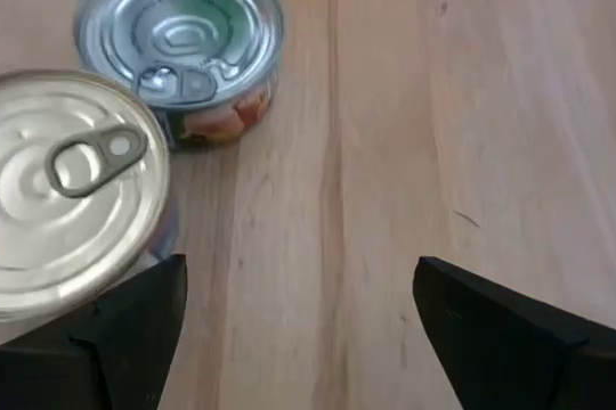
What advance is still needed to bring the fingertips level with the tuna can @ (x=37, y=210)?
0.2 inches.
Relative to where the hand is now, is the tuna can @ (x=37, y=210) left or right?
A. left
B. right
A
